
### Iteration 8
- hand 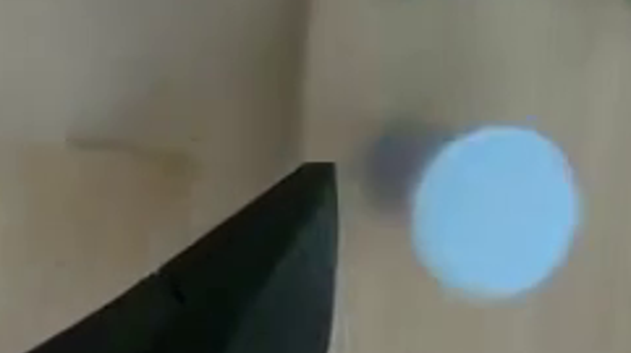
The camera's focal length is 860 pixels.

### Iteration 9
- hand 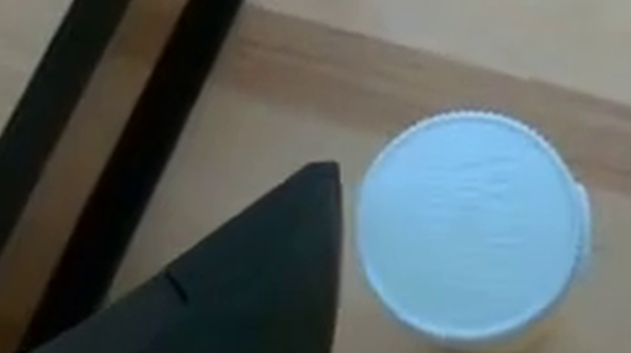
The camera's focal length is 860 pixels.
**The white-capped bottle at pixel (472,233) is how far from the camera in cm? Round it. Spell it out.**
ten centimetres


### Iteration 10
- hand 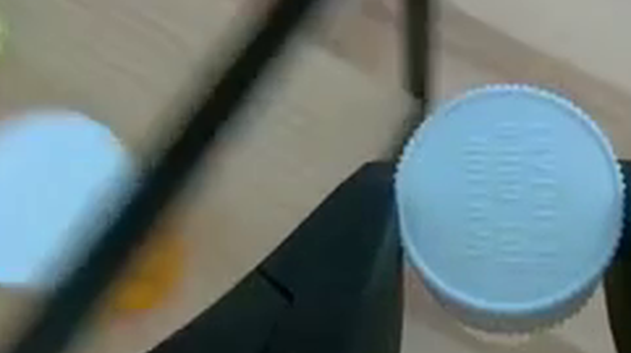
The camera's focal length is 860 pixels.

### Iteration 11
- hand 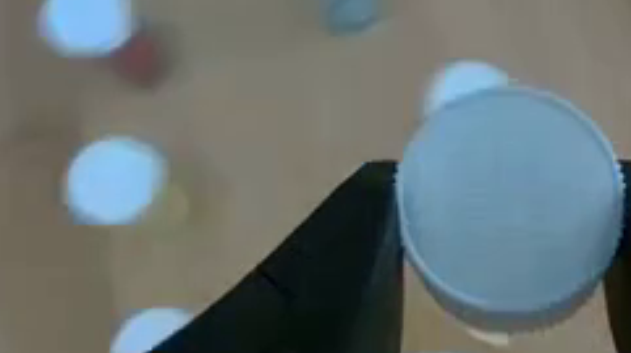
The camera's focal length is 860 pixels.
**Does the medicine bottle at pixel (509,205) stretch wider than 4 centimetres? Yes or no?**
no


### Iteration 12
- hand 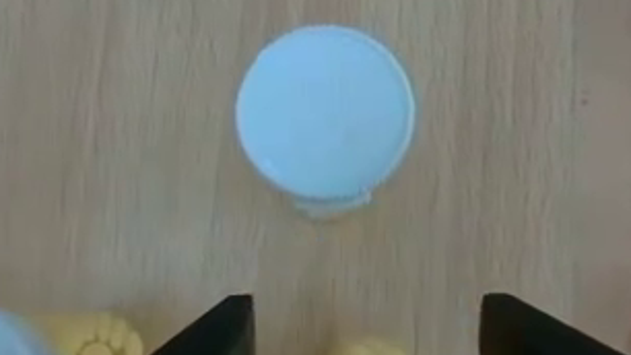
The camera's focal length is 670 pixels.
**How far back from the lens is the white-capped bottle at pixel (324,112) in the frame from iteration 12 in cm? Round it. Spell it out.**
ten centimetres

